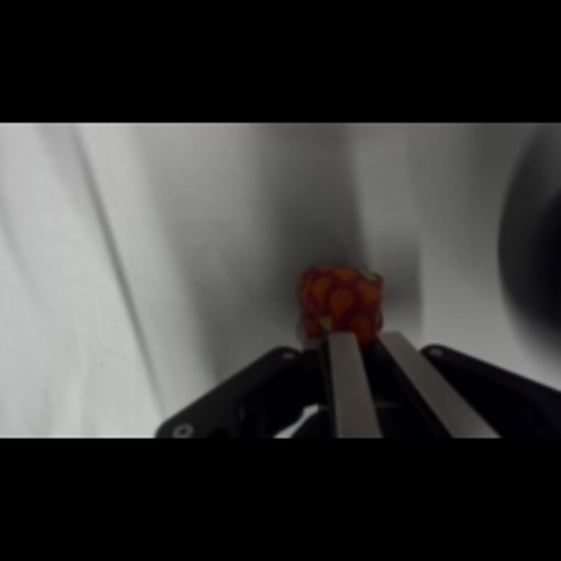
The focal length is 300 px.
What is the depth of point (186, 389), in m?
0.196
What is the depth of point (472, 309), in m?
0.185
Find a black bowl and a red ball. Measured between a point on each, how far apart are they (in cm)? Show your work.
Black bowl: at (539, 239), depth ≈ 17.5 cm
Red ball: at (339, 299), depth ≈ 13.4 cm
Gap in the image plane ≈ 12.8 cm
Depth gap = 17.5 − 13.4 = 4.1 cm
Straight-line distance = √(gap in the image plane² + depth gap²) = √(12.8² + 4.1²) = 13.4 cm
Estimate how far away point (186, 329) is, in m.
0.186
